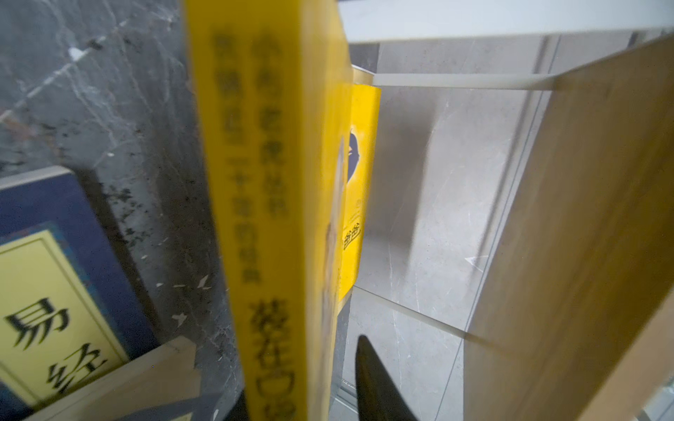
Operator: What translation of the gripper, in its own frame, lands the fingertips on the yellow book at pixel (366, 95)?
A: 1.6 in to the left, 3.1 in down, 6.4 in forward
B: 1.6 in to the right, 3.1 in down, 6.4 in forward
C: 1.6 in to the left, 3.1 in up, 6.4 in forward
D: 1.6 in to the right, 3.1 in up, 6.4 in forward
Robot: D
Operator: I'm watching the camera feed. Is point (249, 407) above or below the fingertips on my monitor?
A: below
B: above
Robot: A
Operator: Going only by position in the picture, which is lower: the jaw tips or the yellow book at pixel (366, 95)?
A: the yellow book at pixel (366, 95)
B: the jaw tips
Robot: B
